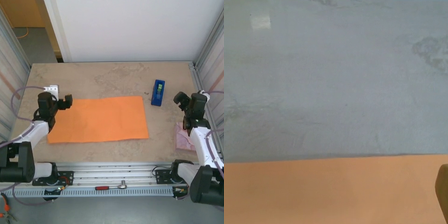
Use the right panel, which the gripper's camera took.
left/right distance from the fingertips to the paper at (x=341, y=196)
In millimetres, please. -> 24 millimetres right
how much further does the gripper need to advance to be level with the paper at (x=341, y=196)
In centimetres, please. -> approx. 8.7 centimetres
